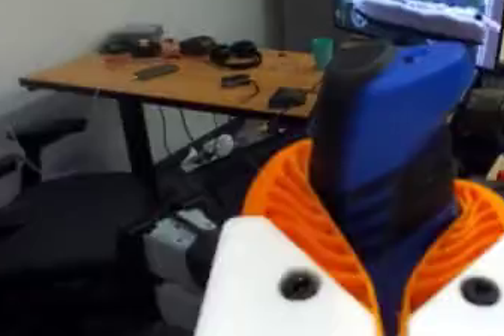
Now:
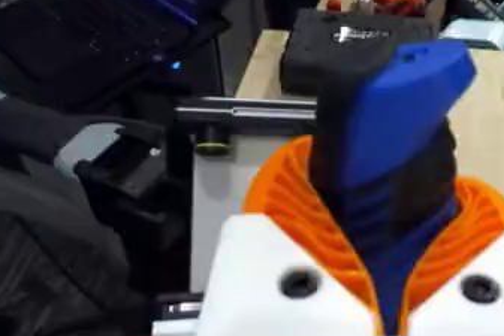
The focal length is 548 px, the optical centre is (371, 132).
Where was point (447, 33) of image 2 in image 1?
out of view
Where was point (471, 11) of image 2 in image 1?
out of view
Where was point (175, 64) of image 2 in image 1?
hidden
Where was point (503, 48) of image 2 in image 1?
out of view
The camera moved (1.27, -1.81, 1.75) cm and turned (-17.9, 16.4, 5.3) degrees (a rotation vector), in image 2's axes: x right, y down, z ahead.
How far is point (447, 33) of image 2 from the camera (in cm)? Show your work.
In image 1: out of view, so can't triangulate
Depth ≈ 103.5 cm
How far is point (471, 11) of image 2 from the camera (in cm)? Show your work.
In image 1: out of view, so can't triangulate
Depth ≈ 115.5 cm
